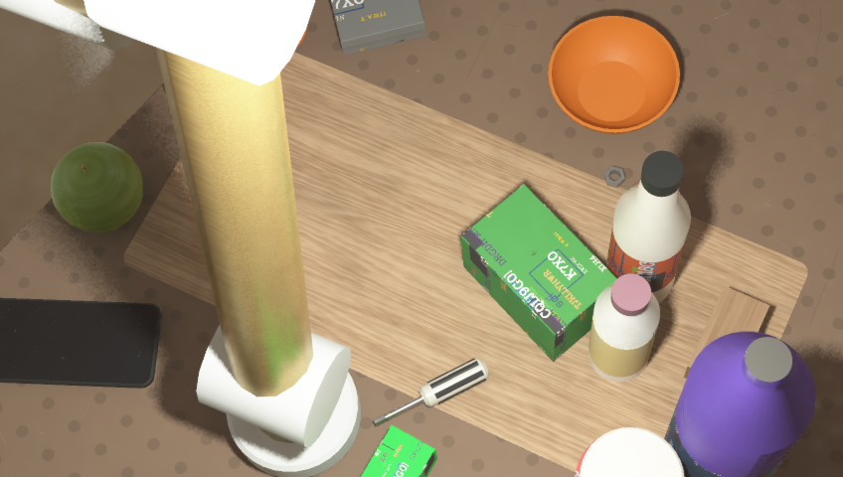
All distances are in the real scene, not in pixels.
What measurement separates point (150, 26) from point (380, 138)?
644 millimetres

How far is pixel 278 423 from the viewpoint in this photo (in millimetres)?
1140

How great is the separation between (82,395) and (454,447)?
1.077ft

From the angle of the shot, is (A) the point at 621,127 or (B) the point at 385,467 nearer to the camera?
(B) the point at 385,467

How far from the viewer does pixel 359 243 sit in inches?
52.95

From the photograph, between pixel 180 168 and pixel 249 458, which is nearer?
pixel 249 458

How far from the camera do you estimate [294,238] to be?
0.97 metres

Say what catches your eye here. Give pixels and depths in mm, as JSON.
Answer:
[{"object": "bowl", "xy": [613, 75], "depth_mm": 1387}, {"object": "bottle", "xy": [651, 226], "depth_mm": 1156}]

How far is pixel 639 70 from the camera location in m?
1.39

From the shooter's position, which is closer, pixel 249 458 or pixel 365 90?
pixel 249 458

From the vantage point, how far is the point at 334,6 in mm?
1403

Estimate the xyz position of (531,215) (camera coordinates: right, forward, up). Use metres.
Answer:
(0.092, 1.262, 0.020)

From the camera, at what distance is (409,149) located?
137.6 cm

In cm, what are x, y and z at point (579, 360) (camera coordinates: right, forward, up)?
(13.5, 129.4, -10.5)

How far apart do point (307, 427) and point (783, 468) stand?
40.5 centimetres

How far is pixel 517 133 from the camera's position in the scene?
1375 millimetres

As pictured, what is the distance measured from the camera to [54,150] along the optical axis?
5.766ft

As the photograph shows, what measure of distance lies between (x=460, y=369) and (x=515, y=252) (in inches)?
4.40
